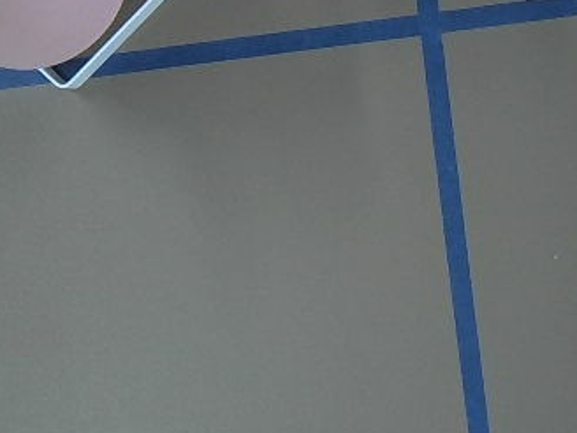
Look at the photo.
> The spot at (167, 0) — depth? Tell me briefly.
Somewhere near 39.2cm.
> The spot at (445, 261) — depth? Tell me briefly.
Somewhere near 39.1cm.
> The spot at (48, 145) — depth? Tell me briefly.
Somewhere near 40.6cm.
